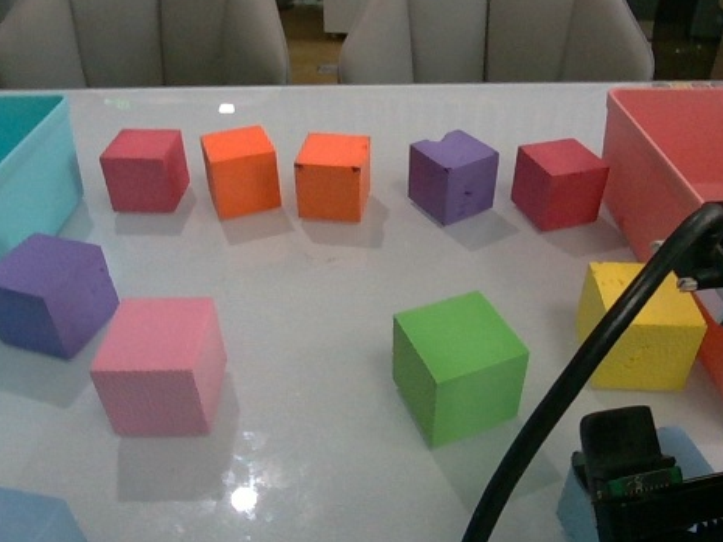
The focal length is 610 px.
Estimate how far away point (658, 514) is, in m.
0.197
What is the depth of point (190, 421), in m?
0.368
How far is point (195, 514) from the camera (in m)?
0.339
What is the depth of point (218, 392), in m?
0.404
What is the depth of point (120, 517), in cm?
34.5
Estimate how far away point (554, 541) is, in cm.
33.8
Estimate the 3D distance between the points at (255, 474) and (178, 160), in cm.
31.7
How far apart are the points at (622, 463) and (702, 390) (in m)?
0.238
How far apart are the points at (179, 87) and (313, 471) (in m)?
0.802
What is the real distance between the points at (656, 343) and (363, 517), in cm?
21.0
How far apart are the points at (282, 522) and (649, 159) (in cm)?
38.1
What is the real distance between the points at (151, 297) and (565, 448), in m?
0.374
